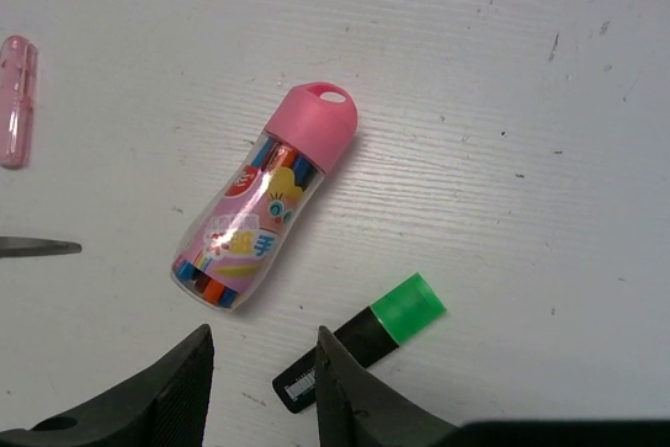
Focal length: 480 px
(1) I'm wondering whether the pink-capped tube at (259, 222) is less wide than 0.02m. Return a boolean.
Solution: false
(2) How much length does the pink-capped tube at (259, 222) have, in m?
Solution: 0.136m
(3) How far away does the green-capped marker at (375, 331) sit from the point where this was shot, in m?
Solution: 0.261m
